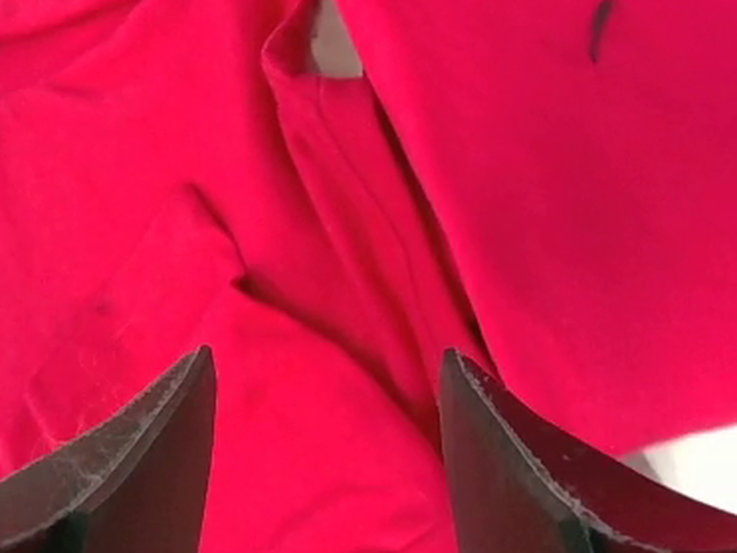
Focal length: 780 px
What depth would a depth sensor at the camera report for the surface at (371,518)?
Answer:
263 millimeters
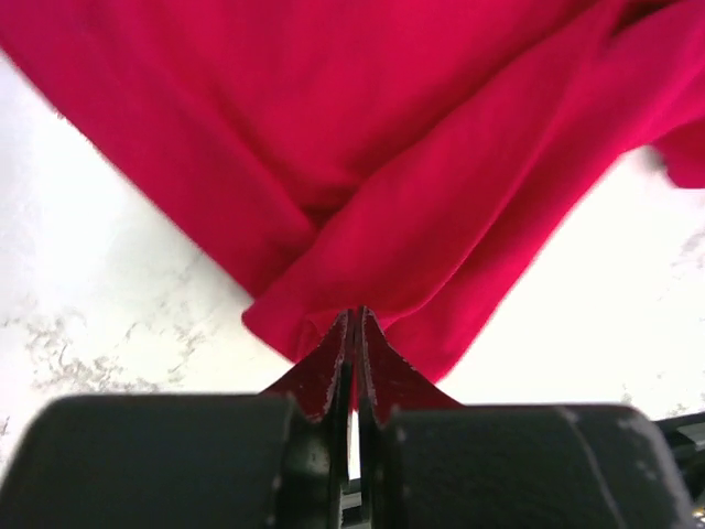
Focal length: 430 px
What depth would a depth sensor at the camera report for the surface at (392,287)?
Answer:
162 millimeters
